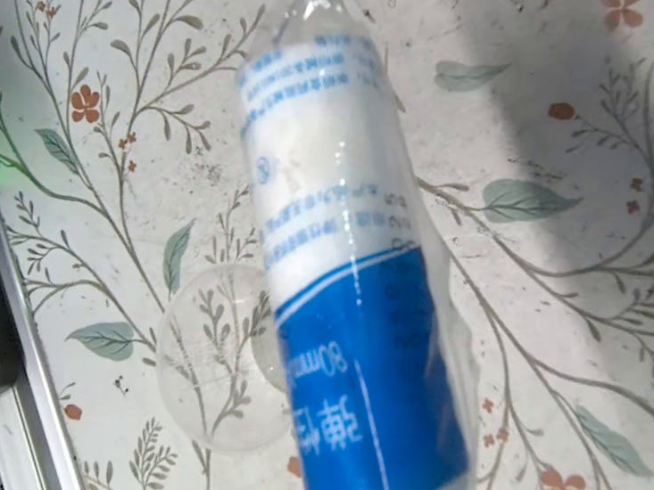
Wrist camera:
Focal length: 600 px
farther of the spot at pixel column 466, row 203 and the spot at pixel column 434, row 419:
The spot at pixel column 466, row 203
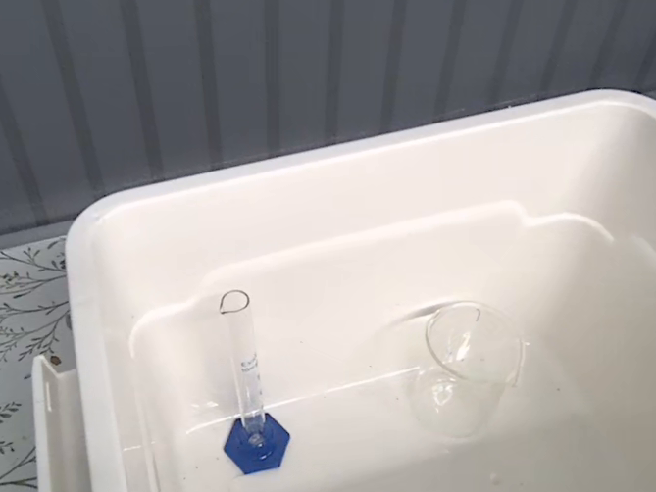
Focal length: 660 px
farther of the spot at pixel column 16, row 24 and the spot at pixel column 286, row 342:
The spot at pixel column 16, row 24
